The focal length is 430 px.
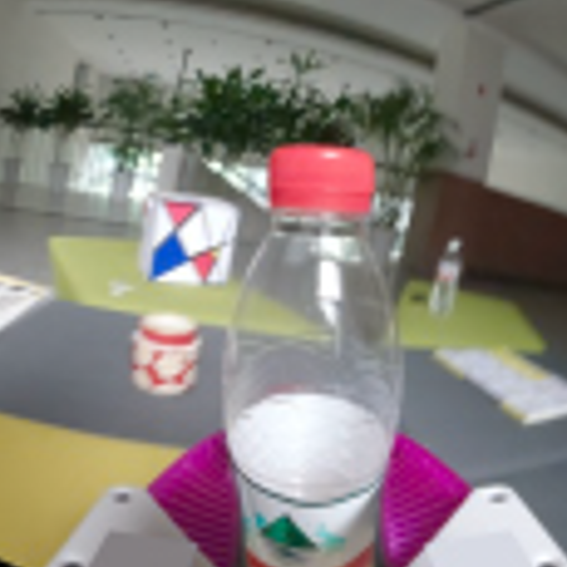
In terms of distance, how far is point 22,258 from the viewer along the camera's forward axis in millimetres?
2301

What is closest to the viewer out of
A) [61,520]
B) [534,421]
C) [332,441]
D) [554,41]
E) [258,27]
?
[332,441]

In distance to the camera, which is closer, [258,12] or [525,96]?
[258,12]

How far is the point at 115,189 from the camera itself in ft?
19.42

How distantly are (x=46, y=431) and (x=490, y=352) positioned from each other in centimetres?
94.4

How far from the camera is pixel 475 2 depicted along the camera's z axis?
11.316 feet

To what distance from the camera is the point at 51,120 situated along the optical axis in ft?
17.01

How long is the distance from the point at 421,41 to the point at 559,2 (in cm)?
240.2

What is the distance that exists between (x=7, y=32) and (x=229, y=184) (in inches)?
165.50

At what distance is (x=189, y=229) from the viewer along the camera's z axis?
1.05 metres

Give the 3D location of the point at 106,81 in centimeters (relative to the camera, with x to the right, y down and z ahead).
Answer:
(-373.4, -410.4, 767.0)

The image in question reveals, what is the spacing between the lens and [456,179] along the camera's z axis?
444.5 cm

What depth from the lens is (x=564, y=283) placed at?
554.9cm

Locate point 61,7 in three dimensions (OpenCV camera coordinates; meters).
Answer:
(-3.536, -4.188, 4.963)

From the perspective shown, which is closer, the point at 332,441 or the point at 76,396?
the point at 332,441

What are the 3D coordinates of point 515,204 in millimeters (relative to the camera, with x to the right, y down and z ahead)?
(2988, -995, 4942)

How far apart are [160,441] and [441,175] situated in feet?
15.18

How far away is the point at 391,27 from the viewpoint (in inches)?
186.58

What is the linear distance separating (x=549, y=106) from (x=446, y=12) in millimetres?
3263

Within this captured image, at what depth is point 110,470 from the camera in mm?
333

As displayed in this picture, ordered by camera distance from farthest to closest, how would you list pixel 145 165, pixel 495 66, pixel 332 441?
pixel 145 165, pixel 495 66, pixel 332 441

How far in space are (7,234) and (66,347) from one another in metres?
2.81

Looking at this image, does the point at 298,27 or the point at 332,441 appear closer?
the point at 332,441
